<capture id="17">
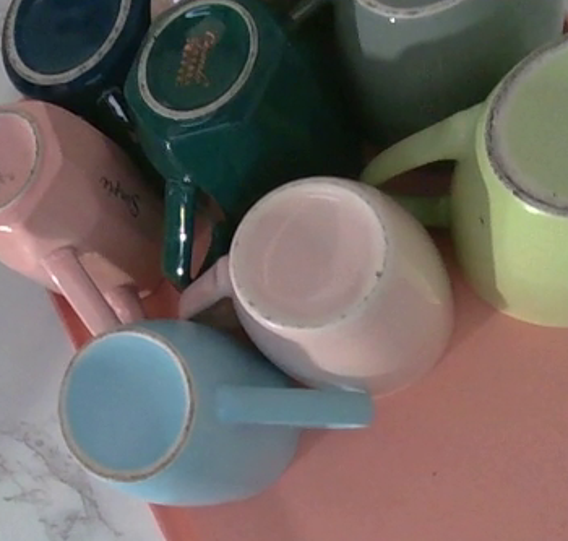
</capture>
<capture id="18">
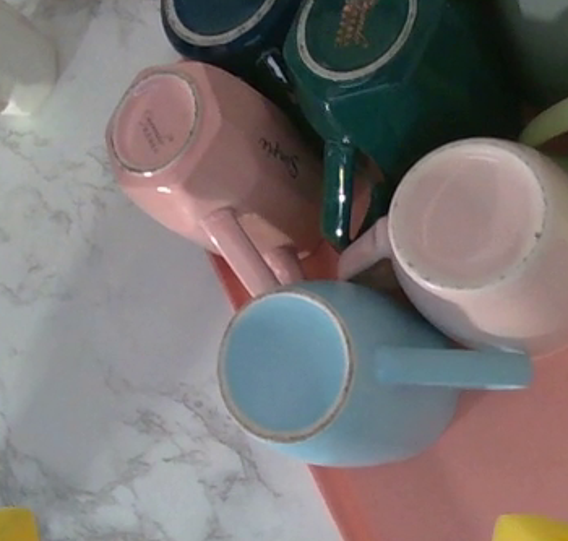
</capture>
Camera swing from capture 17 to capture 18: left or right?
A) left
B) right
A)
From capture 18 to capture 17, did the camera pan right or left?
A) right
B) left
A)
